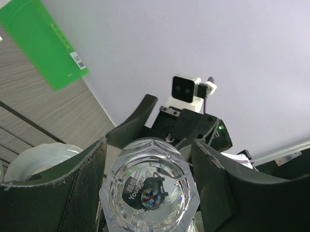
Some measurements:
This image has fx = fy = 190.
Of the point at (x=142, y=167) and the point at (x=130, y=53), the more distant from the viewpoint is the point at (x=130, y=53).
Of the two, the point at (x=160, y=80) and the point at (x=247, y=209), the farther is the point at (x=160, y=80).
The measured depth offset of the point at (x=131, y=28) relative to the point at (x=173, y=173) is 58.0 cm.
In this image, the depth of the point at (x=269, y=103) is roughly 74.4 cm.
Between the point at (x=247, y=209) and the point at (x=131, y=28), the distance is 74.4 cm.
